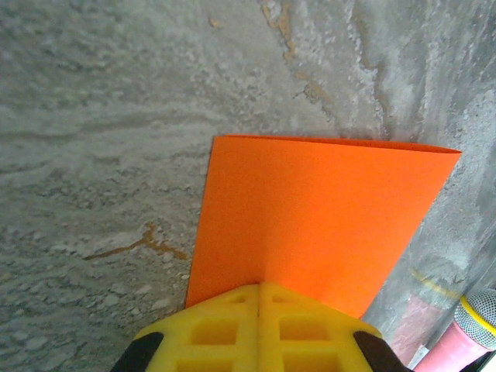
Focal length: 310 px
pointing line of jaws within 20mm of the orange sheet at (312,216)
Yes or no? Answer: No.
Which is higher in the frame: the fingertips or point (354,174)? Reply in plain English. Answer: In the frame, point (354,174) appears higher than the fingertips.
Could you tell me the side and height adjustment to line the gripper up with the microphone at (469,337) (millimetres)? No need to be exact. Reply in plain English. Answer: Go 209mm right and 188mm down.
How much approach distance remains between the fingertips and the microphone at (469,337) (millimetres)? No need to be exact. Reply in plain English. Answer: The microphone at (469,337): 135mm.
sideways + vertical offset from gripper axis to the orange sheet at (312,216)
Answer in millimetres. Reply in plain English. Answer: The gripper should go 16mm right and 27mm up.
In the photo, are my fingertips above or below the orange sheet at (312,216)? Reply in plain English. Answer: In the photo, the fingertips are below the orange sheet at (312,216).
